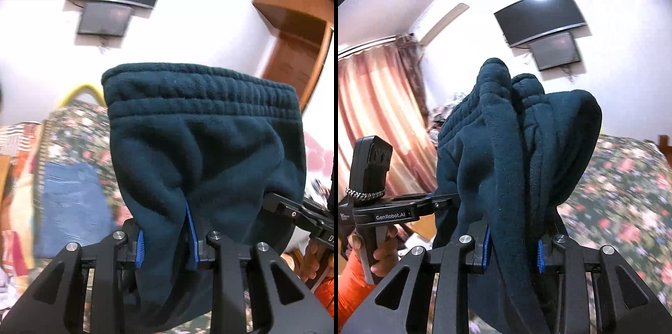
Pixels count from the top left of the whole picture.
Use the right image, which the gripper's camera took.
The estimated distance from the spot at pixel (569, 247) to the floral bedspread at (630, 195) is 16.9 inches.
The floral bedspread at (630, 195) lies at roughly 13.5 inches from the camera.
Along the camera's viewing axis, the spot at pixel (591, 75) is 41.0 inches out.
The spot at pixel (458, 66) and the spot at pixel (399, 193) are 61.4 inches apart.
Judging by eye, the spot at pixel (569, 247) is 2.6 inches from the camera.
The spot at pixel (532, 57) appears at a camera distance of 46.6 inches.
Relative to the camera, the spot at pixel (509, 139) sits at a depth of 3.1 inches.
